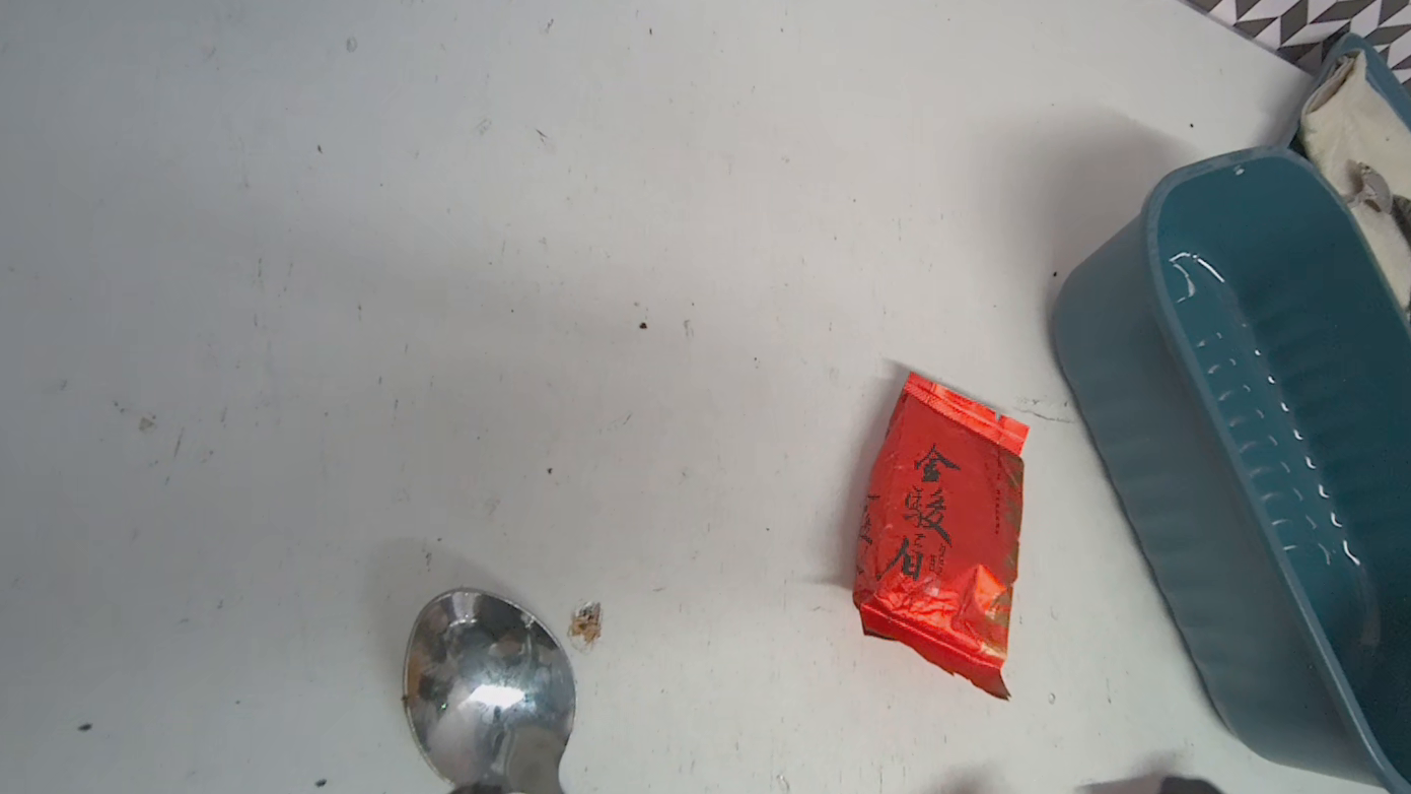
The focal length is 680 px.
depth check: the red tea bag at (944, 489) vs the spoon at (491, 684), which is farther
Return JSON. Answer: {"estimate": "red tea bag"}
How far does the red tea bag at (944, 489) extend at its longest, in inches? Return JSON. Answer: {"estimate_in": 3.4}
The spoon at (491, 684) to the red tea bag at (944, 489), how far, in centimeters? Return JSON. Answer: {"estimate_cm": 14.8}
